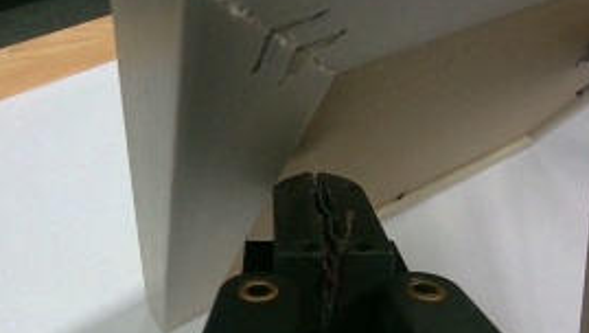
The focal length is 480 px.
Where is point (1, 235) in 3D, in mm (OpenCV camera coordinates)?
(-154, 36, 238)

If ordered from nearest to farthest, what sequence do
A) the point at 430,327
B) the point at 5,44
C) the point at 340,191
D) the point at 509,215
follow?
the point at 430,327 < the point at 340,191 < the point at 509,215 < the point at 5,44

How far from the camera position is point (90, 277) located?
225 millimetres

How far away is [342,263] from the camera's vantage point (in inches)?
3.17

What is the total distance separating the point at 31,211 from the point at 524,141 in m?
0.29

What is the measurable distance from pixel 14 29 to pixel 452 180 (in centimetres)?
169.5

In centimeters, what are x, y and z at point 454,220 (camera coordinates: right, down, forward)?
(8.8, 3.0, 26.5)

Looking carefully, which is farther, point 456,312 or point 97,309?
point 97,309

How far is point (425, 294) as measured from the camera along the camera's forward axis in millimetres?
73

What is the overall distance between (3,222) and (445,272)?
23.3 centimetres

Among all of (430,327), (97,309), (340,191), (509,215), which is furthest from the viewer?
(509,215)

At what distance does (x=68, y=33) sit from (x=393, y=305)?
421mm

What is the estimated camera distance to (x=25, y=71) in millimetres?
367

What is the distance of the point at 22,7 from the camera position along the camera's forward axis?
165.2cm

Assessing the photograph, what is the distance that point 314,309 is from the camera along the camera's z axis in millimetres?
80

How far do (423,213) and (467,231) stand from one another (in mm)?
25

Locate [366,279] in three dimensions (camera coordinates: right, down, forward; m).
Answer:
(0.012, 0.019, 0.080)

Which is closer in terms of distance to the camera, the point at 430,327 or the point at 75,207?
the point at 430,327

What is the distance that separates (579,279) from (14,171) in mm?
314

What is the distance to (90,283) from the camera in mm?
223

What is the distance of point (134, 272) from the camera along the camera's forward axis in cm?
22.9

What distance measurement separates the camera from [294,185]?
0.357 ft

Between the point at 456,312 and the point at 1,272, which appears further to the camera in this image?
the point at 1,272
